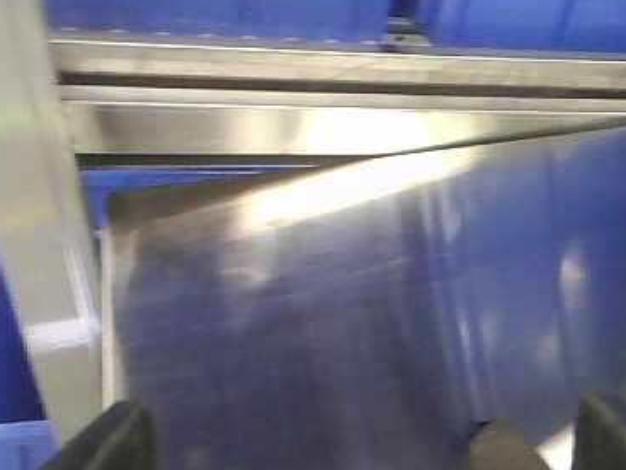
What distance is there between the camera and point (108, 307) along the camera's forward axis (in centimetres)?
51.5

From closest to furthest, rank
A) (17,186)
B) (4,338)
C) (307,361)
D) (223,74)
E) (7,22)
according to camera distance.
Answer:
(307,361) < (7,22) < (17,186) < (223,74) < (4,338)

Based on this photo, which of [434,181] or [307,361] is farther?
[434,181]

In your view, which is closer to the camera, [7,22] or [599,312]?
[599,312]

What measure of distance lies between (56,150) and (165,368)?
203 millimetres

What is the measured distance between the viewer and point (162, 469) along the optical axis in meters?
0.41

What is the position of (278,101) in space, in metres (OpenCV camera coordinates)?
(-0.026, -0.100, 0.631)

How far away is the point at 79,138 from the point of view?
600 millimetres

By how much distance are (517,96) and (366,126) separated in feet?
0.50

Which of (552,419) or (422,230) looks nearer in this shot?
(552,419)

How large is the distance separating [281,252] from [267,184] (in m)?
0.09

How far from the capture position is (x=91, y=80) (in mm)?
630

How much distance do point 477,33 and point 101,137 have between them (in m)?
0.34

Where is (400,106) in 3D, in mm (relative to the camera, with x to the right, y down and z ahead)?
(68, -101, 656)

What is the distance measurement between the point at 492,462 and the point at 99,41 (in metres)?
0.41

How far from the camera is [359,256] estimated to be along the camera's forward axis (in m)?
0.55

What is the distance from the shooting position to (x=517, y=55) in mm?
705

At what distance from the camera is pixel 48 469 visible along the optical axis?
9.5cm

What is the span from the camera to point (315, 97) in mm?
644

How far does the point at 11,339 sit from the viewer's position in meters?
1.00

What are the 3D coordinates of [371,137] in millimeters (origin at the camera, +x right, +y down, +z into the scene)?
(46, -77, 659)

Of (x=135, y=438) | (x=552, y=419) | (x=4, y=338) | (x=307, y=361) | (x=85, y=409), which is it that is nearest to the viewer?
(x=135, y=438)

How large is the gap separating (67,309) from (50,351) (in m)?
0.04
